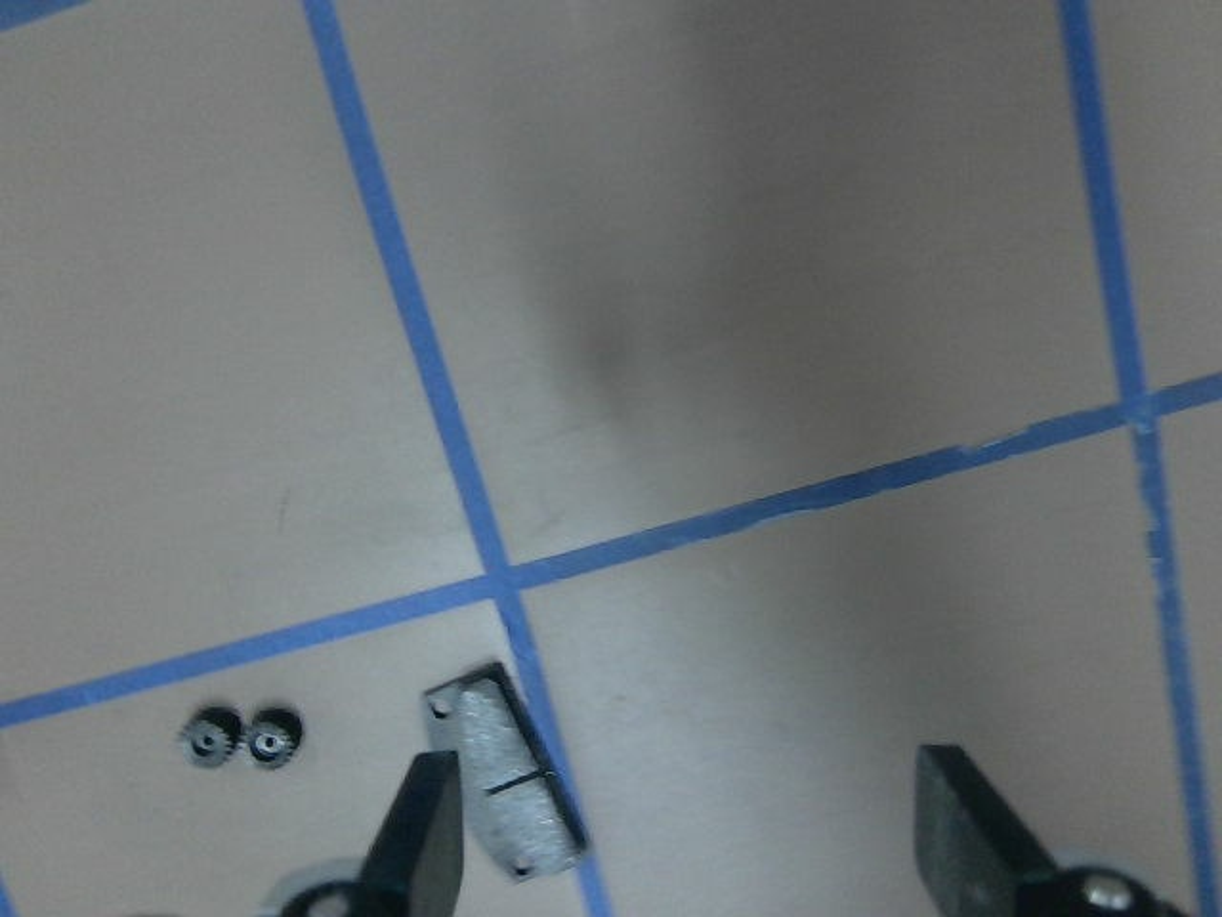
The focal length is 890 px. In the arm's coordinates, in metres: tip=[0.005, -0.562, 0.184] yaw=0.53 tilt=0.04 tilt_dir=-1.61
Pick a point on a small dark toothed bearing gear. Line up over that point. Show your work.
Small dark toothed bearing gear: at (273, 734)
Spot straight below the gripper: (661, 547)
Error right in the picture ≈ -0.151 m
Error up in the picture ≈ -0.070 m
Picture right, in the arm's axes = (cos(yaw), sin(yaw)) = (cos(0.53), sin(0.53)) = (0.863, 0.506)
Picture up, in the arm's axes = (-sin(yaw), cos(yaw)) = (-0.506, 0.863)
Move = error right · picture right + error up · picture up = -0.151 · (0.863, 0.506) + (-0.070) · (-0.506, 0.863) = (-0.095, -0.137) m
New position = tip + move = (0.005, -0.562) + (-0.095, -0.137) = (-0.090, -0.699) m
Distance to move = √((-0.095)² + (-0.137)²) = 0.167 m
Lined up before the move (within 0.02 m)? 0.167 ≥ 0.02, so no
